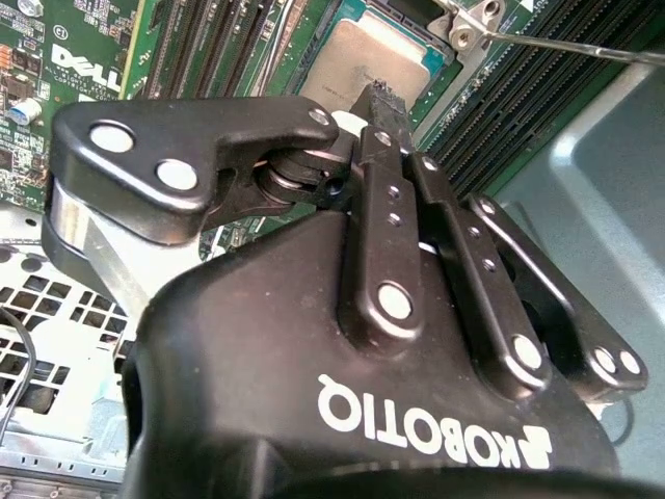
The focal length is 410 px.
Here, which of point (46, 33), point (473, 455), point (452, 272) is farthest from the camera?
point (46, 33)

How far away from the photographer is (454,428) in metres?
0.073

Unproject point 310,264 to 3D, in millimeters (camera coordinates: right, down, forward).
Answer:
(-4, 4, 85)

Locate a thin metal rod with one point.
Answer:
(564, 46)

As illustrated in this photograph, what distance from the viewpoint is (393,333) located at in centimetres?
7.3

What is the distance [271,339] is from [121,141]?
51mm

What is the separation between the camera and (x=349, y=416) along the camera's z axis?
0.217 ft

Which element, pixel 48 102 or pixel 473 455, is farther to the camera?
pixel 48 102

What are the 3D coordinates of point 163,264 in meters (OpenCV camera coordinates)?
(-0.033, 0.004, 0.081)

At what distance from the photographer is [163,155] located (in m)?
0.086

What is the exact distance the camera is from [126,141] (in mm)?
84

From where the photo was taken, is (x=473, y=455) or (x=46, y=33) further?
(x=46, y=33)

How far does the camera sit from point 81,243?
3.48 inches

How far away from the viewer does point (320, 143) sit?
0.124 metres

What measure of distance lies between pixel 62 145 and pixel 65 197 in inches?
0.45

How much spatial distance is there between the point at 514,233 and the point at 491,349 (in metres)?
0.060

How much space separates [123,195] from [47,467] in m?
0.275

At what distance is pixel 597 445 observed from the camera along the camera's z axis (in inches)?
3.33
